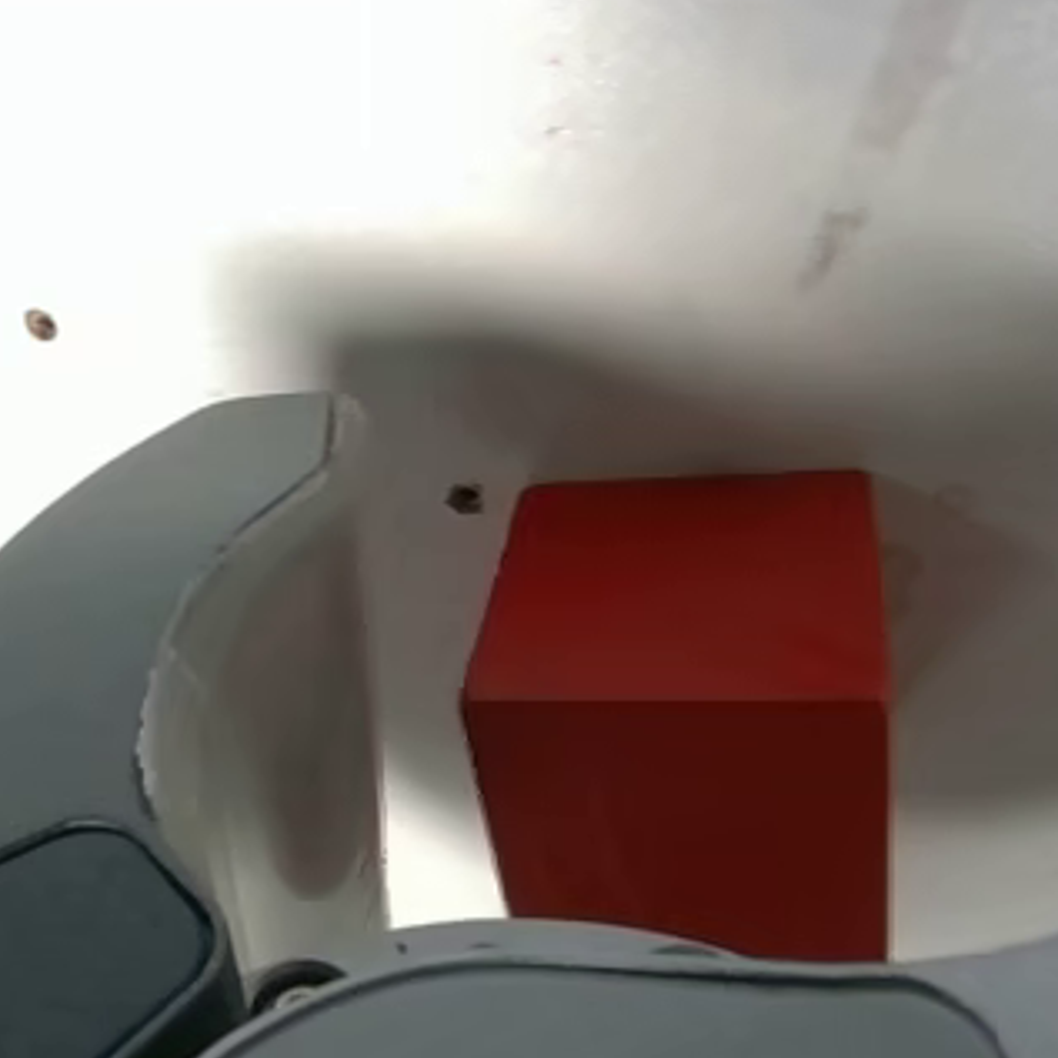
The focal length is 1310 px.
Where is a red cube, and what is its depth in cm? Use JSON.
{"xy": [689, 712], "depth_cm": 11.7}
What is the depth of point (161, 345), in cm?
16.3
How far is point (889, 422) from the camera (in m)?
0.14
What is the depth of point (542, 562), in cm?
14.2
